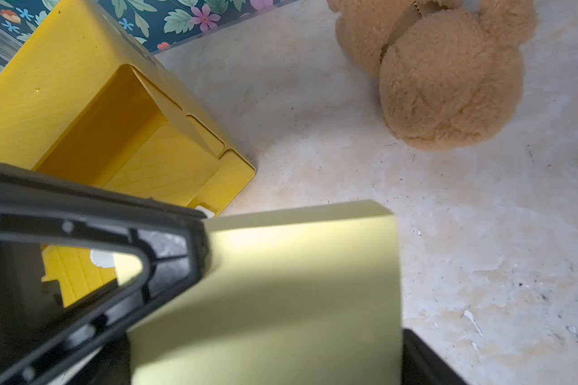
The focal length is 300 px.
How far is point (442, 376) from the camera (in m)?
0.072
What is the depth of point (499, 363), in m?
0.244
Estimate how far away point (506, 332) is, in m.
0.248
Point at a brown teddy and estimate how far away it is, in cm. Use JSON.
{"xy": [443, 58], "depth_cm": 24.5}
